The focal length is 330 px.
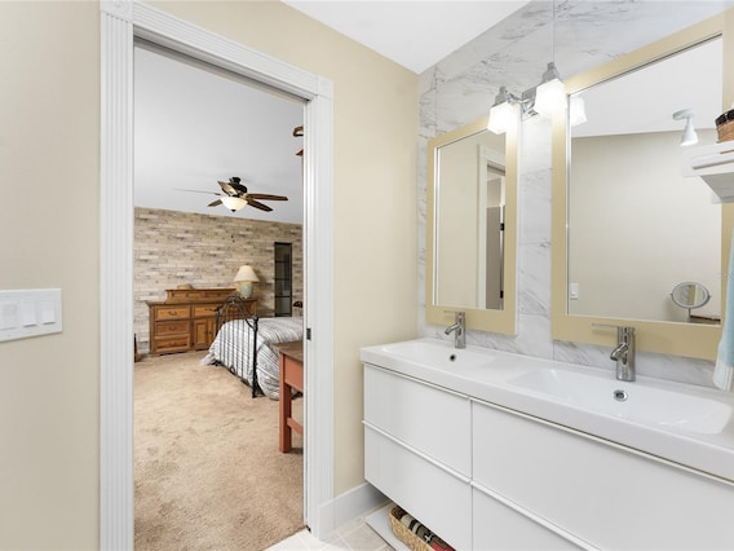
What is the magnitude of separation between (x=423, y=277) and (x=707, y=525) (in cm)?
153

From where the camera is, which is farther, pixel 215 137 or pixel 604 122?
pixel 215 137

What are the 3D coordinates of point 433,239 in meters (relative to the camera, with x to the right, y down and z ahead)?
(0.41, -0.22, 2.10)

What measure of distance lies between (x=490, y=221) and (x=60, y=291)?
188cm

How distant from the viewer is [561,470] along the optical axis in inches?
41.2

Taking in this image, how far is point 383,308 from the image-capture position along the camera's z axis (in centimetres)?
201

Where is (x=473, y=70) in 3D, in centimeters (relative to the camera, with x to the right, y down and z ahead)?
(59, -115, 188)

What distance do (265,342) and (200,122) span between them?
2.33 metres

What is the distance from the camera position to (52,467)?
3.12 ft

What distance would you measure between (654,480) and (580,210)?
40.7 inches

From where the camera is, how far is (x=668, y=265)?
1299 mm

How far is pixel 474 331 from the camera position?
1882 millimetres

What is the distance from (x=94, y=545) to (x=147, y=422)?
2.28m

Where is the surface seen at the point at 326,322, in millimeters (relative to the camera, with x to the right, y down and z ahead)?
(-222, 251, 1731)

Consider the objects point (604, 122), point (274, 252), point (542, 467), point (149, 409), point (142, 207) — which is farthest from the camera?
point (274, 252)

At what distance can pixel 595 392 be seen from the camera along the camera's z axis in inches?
52.0

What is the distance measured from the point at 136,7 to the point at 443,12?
4.49 feet

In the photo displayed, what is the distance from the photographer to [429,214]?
212cm

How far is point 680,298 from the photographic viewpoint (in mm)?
1262

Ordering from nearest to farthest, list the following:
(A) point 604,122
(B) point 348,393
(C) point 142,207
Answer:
(A) point 604,122 → (B) point 348,393 → (C) point 142,207

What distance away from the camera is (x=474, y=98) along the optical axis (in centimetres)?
189

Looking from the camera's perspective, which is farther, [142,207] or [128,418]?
[142,207]

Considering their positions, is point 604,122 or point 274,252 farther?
point 274,252
